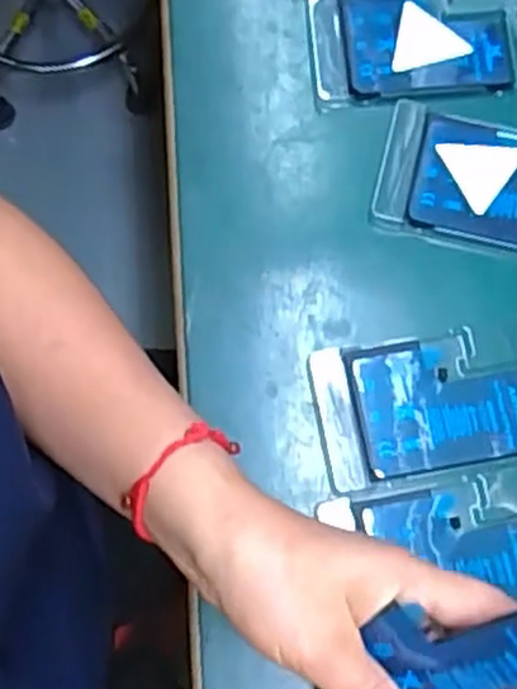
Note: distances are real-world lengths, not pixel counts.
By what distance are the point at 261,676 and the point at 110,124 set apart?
3.369 ft

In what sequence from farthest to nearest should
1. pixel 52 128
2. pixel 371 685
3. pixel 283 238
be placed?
pixel 52 128
pixel 283 238
pixel 371 685

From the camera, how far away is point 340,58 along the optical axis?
0.486 m

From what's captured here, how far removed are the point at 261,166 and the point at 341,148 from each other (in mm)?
45

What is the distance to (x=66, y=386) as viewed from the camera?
37.5 cm

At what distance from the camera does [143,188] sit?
1314mm

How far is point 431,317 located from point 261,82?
0.167m

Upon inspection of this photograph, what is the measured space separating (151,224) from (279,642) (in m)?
1.068

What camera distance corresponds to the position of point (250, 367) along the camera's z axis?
0.446 metres

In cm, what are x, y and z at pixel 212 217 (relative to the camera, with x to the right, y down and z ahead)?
(-2.6, -7.0, 47.7)

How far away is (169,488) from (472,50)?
0.996 ft

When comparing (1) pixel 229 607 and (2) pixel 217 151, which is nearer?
(1) pixel 229 607

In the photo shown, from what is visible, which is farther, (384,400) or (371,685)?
(384,400)

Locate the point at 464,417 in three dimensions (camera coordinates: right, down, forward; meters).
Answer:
(0.102, 0.036, 0.431)

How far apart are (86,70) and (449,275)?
935mm

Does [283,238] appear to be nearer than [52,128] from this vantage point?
Yes

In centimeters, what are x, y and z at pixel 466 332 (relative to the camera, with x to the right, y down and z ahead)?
(10.6, -0.6, 44.1)

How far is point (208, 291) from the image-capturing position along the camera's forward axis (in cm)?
46.0

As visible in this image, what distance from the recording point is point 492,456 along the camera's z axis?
426mm

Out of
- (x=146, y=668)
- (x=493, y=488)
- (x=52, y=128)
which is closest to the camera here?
(x=493, y=488)

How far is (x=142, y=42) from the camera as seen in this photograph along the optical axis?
119.7 centimetres

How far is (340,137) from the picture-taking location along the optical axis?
0.478m

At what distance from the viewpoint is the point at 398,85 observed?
0.480 metres
